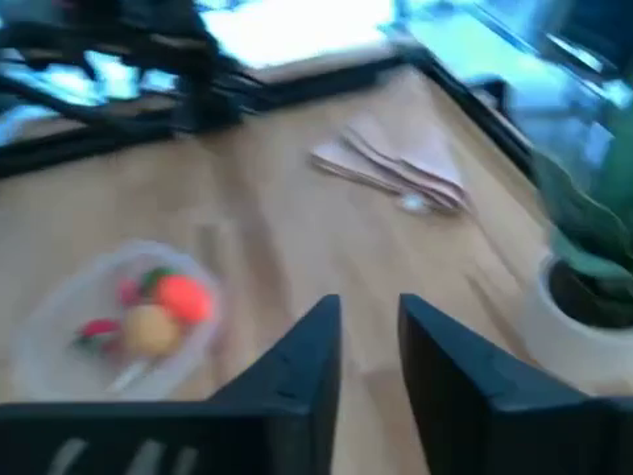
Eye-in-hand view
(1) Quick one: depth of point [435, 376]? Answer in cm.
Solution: 7.7 centimeters
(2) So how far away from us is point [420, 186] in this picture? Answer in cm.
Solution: 51.0 centimeters
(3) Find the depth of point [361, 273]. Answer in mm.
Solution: 447 millimeters
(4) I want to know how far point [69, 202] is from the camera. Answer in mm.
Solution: 600 millimeters
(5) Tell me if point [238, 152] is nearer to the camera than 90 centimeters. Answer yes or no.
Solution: Yes
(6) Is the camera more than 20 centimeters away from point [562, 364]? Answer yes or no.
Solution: Yes
